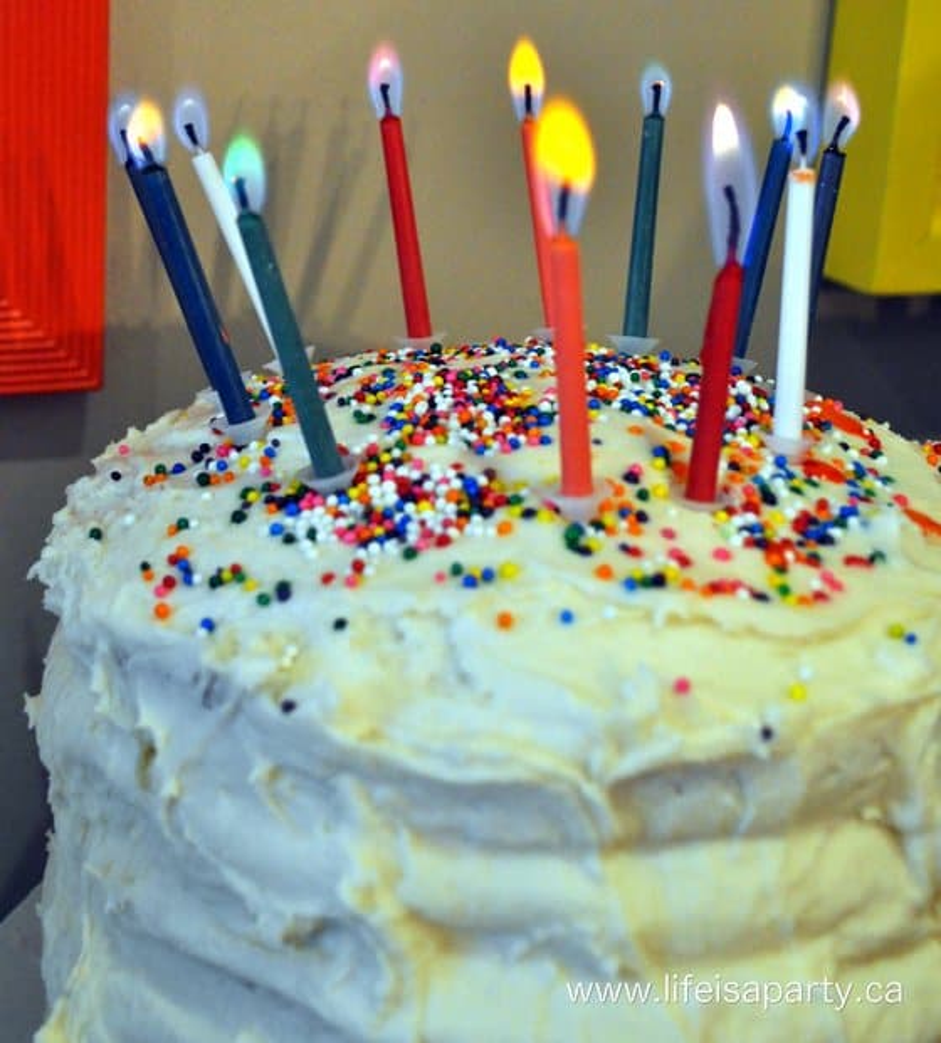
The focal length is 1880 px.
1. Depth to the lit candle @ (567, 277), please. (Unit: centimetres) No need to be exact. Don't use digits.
thirty-three centimetres
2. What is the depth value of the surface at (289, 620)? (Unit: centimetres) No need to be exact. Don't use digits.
thirty-five centimetres
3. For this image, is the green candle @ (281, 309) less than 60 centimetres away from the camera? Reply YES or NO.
YES
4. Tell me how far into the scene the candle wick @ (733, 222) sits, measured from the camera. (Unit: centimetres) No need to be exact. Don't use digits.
thirty-five centimetres
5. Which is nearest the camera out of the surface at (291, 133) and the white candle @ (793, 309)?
the white candle @ (793, 309)
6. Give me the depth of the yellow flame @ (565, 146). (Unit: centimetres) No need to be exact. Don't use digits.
thirty-three centimetres
